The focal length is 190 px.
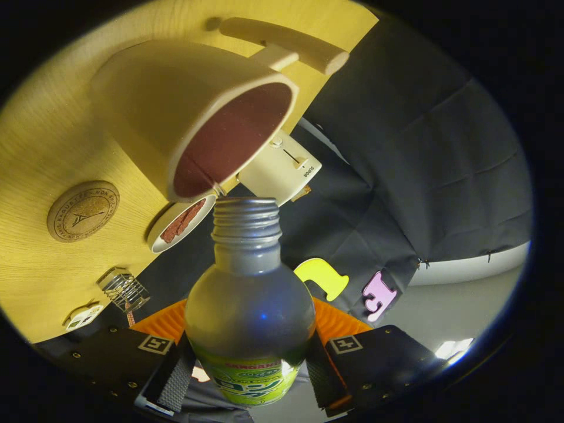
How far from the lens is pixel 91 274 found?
0.666ft

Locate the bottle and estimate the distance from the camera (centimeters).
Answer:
[250,305], 6.8 centimeters

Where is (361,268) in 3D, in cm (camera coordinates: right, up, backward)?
(41.9, -32.7, -89.6)

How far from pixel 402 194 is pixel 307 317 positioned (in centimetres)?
101.6

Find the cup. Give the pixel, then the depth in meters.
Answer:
(197,117), 0.048 meters

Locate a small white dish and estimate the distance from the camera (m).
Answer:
(180, 226), 0.429 m

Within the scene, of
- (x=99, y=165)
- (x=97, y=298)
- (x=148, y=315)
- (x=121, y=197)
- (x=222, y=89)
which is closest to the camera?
(x=222, y=89)

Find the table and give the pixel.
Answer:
(44, 235)

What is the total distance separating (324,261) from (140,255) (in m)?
0.708

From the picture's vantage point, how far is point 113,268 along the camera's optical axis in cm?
27.4

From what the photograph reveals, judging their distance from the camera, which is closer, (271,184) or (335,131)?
(271,184)

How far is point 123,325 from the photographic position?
0.420 meters

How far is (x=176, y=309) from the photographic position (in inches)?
3.62

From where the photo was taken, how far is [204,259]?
62.0cm

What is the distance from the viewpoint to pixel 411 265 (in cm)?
110.2

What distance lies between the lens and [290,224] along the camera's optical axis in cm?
78.1

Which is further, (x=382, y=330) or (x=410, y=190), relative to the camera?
(x=410, y=190)

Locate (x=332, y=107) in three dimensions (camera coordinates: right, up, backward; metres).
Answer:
(0.250, 0.534, -0.727)

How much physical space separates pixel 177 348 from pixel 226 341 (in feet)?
0.088

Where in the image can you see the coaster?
(83,211)

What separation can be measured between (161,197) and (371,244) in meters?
0.979

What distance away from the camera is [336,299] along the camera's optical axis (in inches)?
32.01
